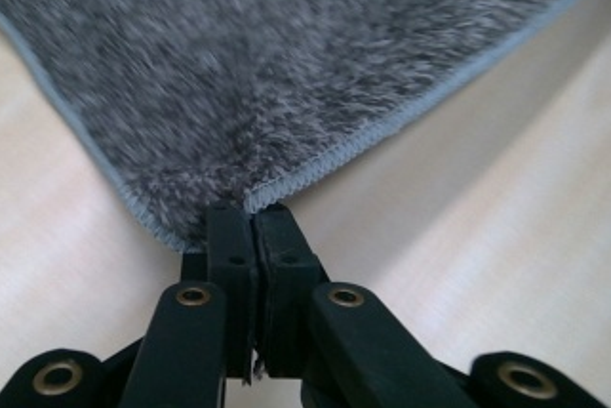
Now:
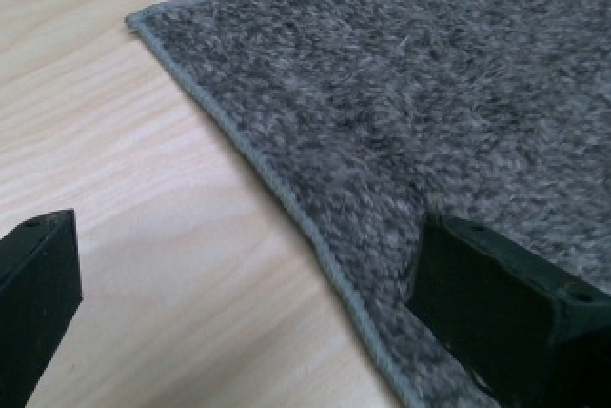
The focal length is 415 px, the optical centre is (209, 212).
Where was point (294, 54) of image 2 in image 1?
out of view
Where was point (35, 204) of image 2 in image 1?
out of view
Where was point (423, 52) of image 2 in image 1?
out of view
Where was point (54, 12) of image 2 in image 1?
out of view
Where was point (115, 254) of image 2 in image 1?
out of view
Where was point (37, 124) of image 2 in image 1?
out of view
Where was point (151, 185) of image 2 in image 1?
out of view
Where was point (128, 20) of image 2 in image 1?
out of view
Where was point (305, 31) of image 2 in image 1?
out of view
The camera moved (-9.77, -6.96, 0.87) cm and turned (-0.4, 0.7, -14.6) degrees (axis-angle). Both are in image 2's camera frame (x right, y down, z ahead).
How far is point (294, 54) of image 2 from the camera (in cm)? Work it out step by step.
Same point in image 1: out of view, so can't triangulate
Depth ≈ 19.4 cm
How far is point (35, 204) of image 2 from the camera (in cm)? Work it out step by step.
Same point in image 1: out of view, so can't triangulate
Depth ≈ 15.1 cm
